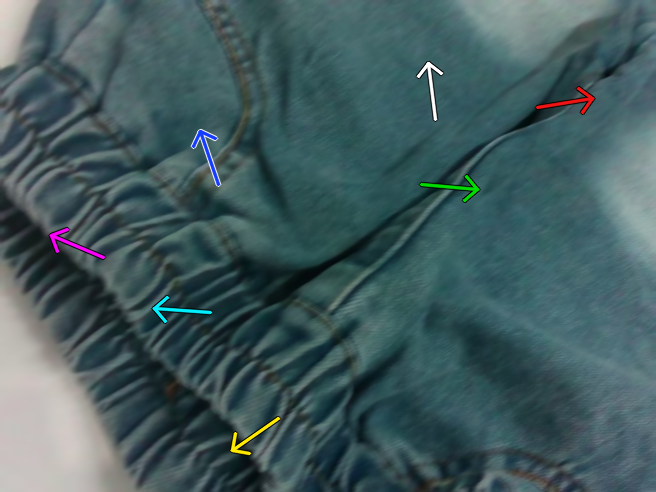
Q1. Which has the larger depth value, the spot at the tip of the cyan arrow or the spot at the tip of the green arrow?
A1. the spot at the tip of the green arrow

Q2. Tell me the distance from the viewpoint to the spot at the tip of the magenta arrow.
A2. 7.1 inches

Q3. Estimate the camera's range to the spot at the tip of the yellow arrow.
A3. 7.6 inches

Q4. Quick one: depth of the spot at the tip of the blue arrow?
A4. 8.7 inches

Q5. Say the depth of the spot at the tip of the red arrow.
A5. 11.9 inches

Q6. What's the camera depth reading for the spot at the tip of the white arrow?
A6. 11.5 inches

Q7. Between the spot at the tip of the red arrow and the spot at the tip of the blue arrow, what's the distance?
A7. 7.6 inches

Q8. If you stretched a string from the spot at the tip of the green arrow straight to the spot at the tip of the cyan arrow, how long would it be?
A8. 5.9 inches

